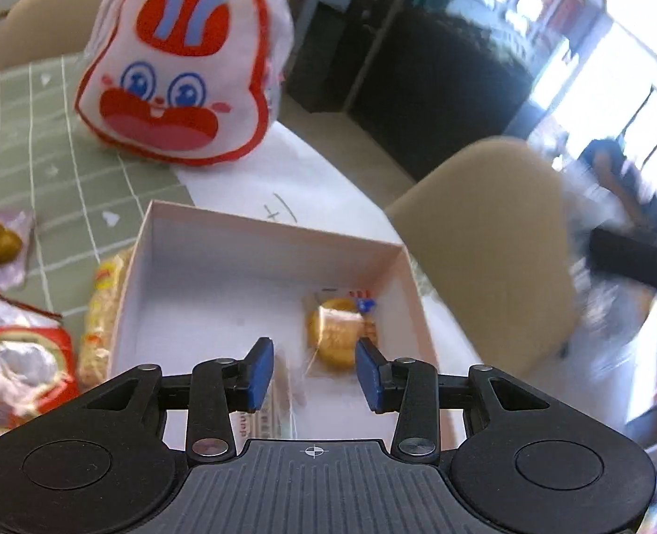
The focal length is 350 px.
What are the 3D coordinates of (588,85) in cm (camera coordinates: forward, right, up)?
(250.0, 272.0, 184.3)

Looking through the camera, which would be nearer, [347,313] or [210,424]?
[210,424]

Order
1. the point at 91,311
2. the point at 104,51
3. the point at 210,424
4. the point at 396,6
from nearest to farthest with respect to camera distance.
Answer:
the point at 210,424 < the point at 91,311 < the point at 104,51 < the point at 396,6

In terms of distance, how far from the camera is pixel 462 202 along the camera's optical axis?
60.7 cm

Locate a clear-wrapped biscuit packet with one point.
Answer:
(277, 401)

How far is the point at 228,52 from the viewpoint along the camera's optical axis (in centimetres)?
25.4

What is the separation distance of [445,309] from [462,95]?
1770 mm

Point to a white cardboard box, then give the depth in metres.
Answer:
[181,261], 0.248 metres

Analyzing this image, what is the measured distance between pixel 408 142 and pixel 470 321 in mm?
1706

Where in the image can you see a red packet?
(3, 373)

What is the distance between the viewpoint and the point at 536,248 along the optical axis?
527 millimetres

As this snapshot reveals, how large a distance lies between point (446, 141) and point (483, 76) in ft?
1.472

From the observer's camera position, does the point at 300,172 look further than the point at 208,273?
Yes

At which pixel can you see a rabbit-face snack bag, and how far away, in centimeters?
(176, 73), 25.2 centimeters

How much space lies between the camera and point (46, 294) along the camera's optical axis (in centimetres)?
20.1

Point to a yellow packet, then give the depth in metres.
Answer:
[99, 322], 0.189 metres

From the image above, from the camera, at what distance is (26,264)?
20.4 centimetres

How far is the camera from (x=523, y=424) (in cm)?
6.3

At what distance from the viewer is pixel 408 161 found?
2095 mm

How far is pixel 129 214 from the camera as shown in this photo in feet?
0.891

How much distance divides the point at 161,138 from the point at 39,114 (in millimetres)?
209

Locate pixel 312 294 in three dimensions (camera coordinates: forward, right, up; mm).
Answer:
(295, -13, -23)
